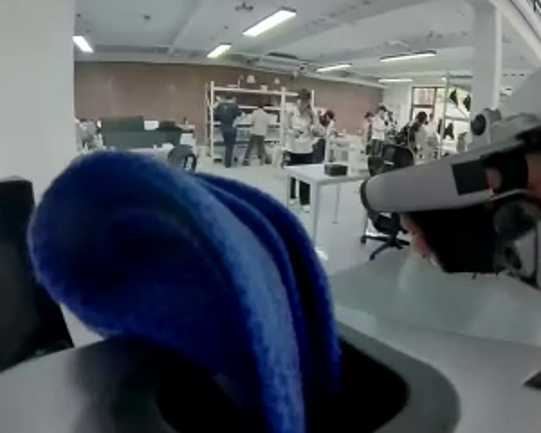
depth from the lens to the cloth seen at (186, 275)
3.0 inches.
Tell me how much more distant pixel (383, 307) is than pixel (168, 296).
65.2 inches.
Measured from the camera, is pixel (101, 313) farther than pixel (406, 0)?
No.
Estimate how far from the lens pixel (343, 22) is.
123.5 inches.
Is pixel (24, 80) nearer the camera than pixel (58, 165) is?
Yes.
